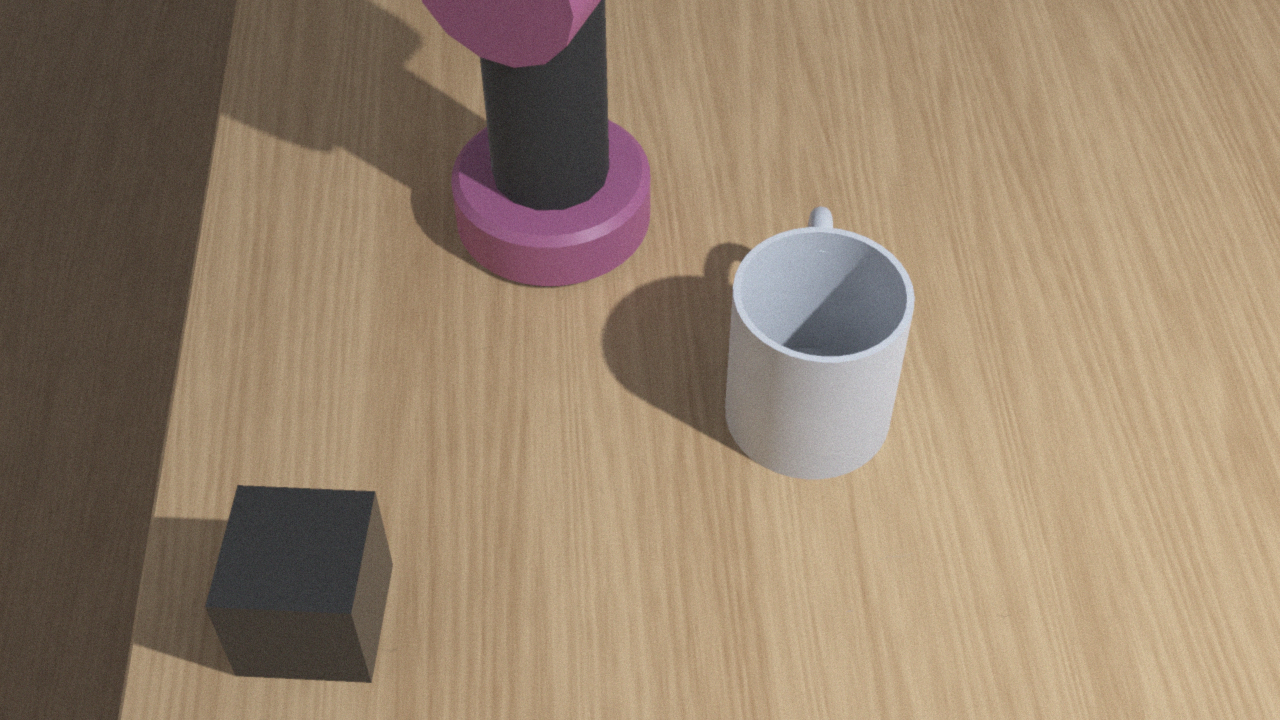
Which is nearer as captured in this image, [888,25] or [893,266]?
[893,266]

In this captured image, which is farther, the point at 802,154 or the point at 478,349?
the point at 802,154

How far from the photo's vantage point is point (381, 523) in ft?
2.045

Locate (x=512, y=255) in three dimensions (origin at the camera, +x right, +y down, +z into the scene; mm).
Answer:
(-61, -50, 734)

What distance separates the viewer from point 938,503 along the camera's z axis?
67.1 centimetres

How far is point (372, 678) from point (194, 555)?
0.100 metres

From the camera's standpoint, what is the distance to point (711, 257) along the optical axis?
2.502ft

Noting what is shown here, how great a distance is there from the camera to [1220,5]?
0.886m

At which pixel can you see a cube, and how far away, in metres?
(301, 583), 0.582 metres

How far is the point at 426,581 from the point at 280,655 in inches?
2.79

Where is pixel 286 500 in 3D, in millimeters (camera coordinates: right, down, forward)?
(-139, 55, 606)

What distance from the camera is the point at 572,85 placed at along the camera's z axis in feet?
2.229

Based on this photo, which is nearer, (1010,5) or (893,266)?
(893,266)

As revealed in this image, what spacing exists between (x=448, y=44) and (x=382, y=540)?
1.137ft

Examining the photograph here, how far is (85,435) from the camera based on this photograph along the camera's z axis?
1630mm

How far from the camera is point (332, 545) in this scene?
23.35 inches

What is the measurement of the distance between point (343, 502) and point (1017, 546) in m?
0.283

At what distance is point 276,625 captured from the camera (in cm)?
58.4
